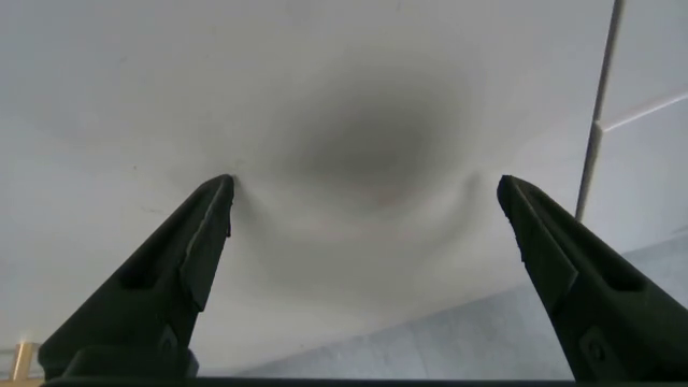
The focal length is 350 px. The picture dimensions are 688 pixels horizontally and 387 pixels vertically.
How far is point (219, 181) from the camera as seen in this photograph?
125mm

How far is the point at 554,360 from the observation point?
0.571 m

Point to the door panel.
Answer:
(366, 108)

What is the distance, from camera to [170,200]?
0.449 ft
